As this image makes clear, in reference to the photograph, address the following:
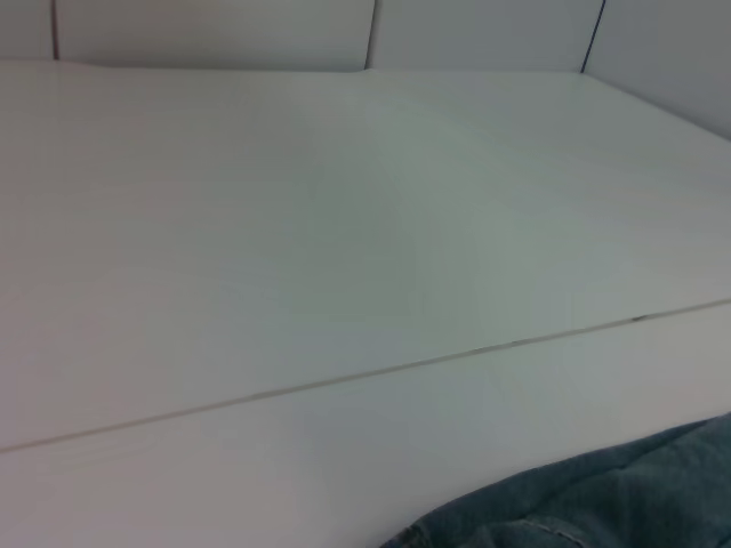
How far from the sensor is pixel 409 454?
1.158ft

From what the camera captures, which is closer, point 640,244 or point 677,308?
point 677,308

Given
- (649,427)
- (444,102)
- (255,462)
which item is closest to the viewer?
(255,462)

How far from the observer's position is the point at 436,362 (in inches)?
16.57

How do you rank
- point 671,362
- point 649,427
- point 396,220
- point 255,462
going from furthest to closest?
point 396,220
point 671,362
point 649,427
point 255,462

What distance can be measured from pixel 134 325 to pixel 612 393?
0.287 meters

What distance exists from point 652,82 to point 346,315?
78.4cm

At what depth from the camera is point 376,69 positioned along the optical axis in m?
0.957

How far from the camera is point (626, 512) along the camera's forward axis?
0.327 metres

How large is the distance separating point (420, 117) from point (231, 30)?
0.822 feet

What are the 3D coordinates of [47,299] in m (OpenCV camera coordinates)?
(-0.185, 0.014, 0.419)

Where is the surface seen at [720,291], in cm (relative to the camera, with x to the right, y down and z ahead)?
(28.5, 1.2, 55.4)

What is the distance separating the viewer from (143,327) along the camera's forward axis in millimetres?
410

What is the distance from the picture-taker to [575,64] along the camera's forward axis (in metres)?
1.093

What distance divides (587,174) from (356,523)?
531 millimetres

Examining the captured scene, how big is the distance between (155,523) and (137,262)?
0.214 meters

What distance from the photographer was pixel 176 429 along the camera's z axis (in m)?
0.345

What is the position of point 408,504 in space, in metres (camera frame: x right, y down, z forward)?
(0.024, 0.106, 0.327)

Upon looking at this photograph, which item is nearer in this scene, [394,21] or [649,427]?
[649,427]

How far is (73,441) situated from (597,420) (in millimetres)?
278

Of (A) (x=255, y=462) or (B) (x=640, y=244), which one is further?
(B) (x=640, y=244)

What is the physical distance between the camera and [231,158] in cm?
63.8

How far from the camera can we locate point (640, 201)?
0.693 meters
